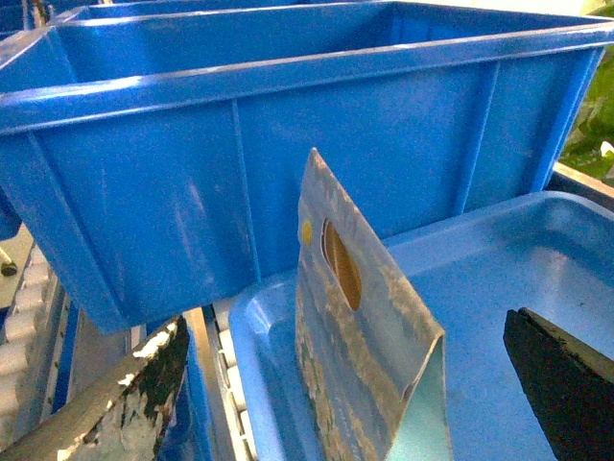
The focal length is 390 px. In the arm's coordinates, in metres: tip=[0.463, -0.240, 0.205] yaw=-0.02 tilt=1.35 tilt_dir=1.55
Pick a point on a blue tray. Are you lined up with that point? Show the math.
Blue tray: pixel (537, 250)
Going straight down, the gripper lands at: (343, 443)
Offset right in the image ~ 0.192 m
Offset up in the image ~ 0.191 m
Image right, in the arm's axes = (cos(yaw), sin(yaw)) = (cos(-0.02), sin(-0.02)) = (1.000, -0.020)
Image up, in the arm's axes = (-sin(yaw), cos(yaw)) = (0.020, 1.000)
Move = offset right * image right + offset up * image up = 0.192 * (1.000, -0.020) + 0.191 * (0.020, 1.000) = (0.196, 0.187) m
Target = tip + move = (0.463, -0.240) + (0.196, 0.187) = (0.659, -0.053) m
Distance to move = sqrt(0.196**2 + 0.187**2) = 0.271 m
Lined up (within 0.02 m)? 0.271 >= 0.02, so no
